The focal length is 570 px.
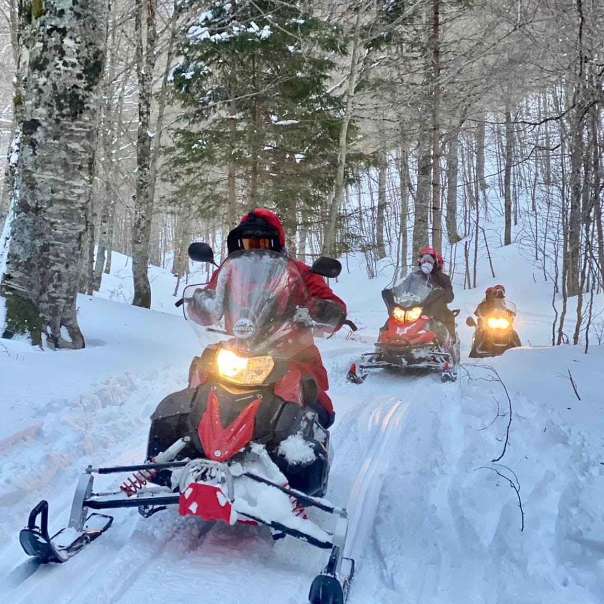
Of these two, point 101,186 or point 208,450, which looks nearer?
point 208,450

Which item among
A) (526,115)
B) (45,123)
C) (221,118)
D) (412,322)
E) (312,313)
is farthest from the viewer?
(221,118)

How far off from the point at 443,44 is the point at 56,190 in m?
11.1

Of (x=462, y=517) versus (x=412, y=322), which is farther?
(x=412, y=322)

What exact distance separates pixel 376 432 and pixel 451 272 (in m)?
16.7

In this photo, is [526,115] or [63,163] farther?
[526,115]

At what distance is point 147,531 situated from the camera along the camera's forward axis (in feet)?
10.00

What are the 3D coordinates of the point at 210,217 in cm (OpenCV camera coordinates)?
(-238, -218, 1481)

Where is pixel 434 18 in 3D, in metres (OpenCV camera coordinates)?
(3.24, -6.92, 13.86)

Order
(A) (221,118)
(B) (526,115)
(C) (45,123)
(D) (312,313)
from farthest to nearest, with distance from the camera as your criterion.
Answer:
(A) (221,118) → (B) (526,115) → (C) (45,123) → (D) (312,313)

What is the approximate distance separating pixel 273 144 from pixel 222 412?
471 inches

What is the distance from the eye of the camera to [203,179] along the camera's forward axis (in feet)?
46.9

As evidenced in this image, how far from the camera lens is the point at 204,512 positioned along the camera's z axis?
2.58 metres

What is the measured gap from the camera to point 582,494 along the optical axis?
3354 mm

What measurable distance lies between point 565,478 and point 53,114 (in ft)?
19.5

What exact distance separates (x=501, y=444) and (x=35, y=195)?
5260mm

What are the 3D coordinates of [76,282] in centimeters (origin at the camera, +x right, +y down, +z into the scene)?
(-254, -22, 644)

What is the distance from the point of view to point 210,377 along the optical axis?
320 centimetres

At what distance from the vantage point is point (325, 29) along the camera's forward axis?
40.3 feet

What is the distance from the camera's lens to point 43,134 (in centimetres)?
613

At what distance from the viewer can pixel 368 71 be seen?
14000 mm

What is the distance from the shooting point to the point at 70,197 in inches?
245

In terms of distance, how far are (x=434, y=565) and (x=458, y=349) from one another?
6.24 meters
